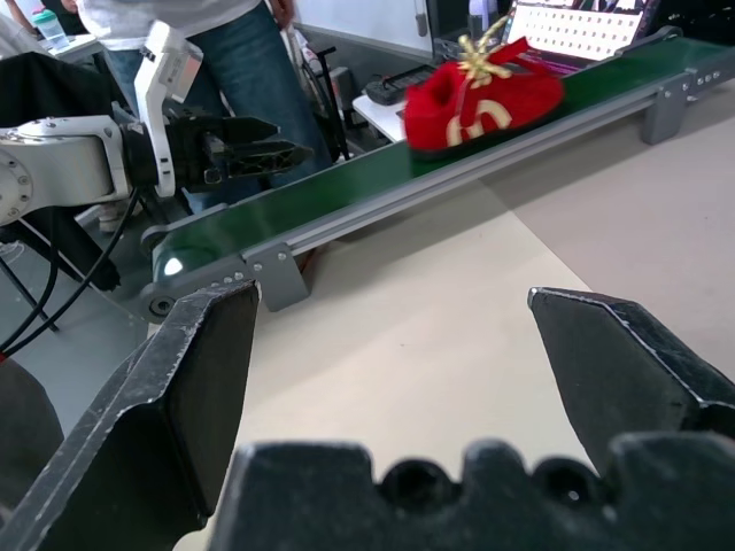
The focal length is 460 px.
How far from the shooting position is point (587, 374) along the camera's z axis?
0.269 ft

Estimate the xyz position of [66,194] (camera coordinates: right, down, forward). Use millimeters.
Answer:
(-225, -59, 339)

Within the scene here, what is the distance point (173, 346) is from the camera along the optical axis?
0.066m

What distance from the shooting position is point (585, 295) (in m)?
0.087

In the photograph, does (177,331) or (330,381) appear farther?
(330,381)

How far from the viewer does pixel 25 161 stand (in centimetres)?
31.5

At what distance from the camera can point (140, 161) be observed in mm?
363

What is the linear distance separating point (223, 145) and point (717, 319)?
1.266ft

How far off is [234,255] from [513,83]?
0.982 ft

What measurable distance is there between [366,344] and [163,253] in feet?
0.682

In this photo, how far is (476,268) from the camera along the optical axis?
1.285 ft

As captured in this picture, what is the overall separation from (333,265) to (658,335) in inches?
14.52

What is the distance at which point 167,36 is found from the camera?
336mm

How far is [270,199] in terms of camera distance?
0.453m

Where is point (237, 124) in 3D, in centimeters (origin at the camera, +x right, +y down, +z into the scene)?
(-11.6, -13.6, 41.5)

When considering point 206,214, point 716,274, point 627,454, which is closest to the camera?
point 627,454

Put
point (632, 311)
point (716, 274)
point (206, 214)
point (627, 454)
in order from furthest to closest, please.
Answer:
1. point (206, 214)
2. point (716, 274)
3. point (632, 311)
4. point (627, 454)

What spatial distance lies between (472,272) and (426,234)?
0.067 metres

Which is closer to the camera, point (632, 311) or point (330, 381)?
point (632, 311)

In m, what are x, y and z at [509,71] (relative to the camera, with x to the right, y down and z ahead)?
(0.133, -0.184, 0.415)

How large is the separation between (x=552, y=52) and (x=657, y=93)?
0.346 meters

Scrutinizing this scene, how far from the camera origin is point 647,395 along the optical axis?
0.219 feet

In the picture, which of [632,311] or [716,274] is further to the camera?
[716,274]
